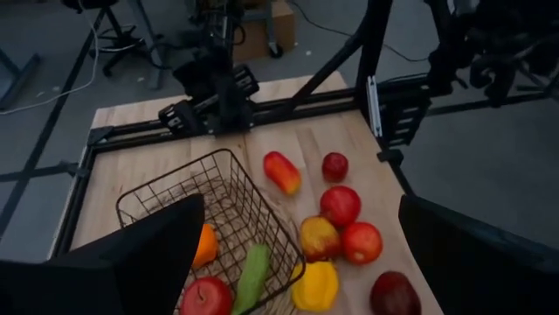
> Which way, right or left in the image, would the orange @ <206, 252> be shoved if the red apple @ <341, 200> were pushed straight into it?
left
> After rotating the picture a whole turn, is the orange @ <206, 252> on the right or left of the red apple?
left
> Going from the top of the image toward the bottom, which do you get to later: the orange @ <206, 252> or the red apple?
the orange
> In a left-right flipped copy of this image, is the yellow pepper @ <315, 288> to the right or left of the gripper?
left
